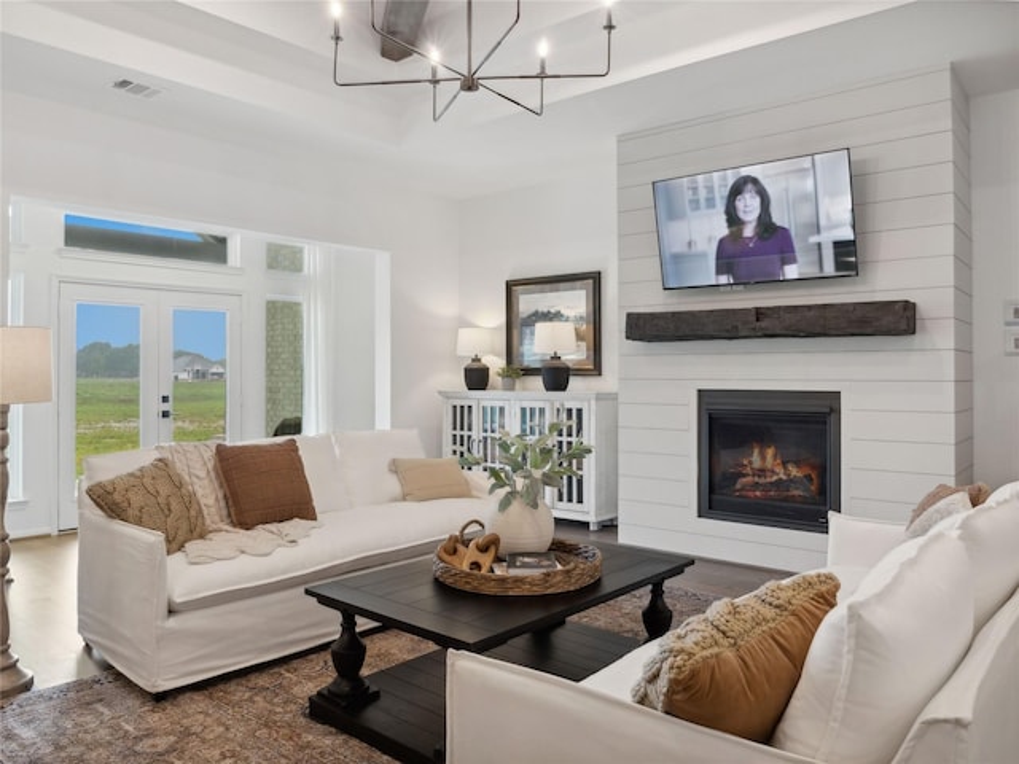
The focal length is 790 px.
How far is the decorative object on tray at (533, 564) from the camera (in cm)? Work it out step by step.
Edge pixels: (505, 566), (559, 564)
Physical size ≈ 18.6 cm
Apparent size = √((559 - 505)² + (566 - 564)²) = 54 px
Distance from the camera = focal length · physical size / apparent size = 790 · 18.6 / 54 = 272.1 cm
